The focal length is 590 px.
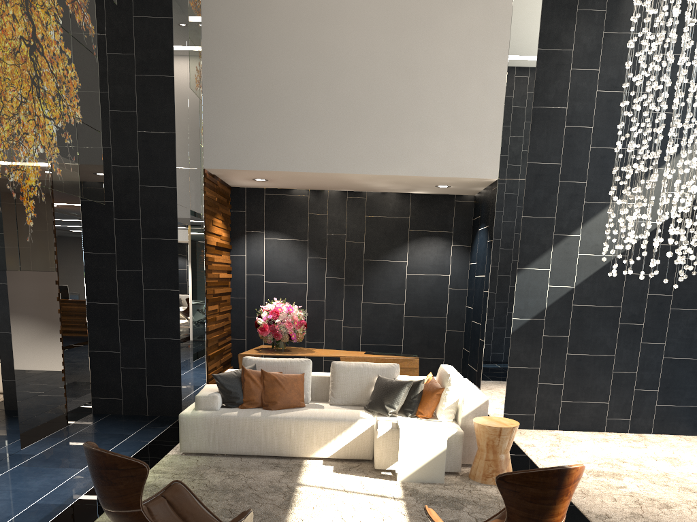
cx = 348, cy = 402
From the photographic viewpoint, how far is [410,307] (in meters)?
7.96

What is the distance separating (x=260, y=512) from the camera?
13.9ft

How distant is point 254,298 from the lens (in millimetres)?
7959

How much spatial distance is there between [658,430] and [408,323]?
3.35 metres

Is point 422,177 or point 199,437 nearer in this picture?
point 199,437

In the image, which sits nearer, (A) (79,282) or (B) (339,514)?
(B) (339,514)

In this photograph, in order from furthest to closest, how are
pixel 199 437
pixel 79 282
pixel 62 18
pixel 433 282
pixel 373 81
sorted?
pixel 433 282 > pixel 79 282 > pixel 373 81 > pixel 199 437 > pixel 62 18

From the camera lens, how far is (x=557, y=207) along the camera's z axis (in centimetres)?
643

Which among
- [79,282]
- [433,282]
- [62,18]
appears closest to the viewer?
[62,18]

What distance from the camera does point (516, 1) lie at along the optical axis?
237 inches

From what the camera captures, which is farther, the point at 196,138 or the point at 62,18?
the point at 196,138

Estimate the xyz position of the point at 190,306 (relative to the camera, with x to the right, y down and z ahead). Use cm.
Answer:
(-181, -110, 671)

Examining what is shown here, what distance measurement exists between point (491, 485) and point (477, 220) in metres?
3.88

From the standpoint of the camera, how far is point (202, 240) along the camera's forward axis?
21.5ft

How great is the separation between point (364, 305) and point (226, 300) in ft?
6.03

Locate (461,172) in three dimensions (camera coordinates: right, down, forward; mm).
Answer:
(1230, -2494, 6368)

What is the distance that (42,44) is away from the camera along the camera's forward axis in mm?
3921

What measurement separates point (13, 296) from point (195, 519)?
318 inches

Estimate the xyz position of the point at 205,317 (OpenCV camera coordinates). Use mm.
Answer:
(-1644, -974, 6734)

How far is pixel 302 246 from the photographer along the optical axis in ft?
25.6

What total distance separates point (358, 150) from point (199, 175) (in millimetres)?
1757

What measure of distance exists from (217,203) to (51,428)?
3206 millimetres

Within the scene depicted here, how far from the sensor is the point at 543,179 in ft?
20.9
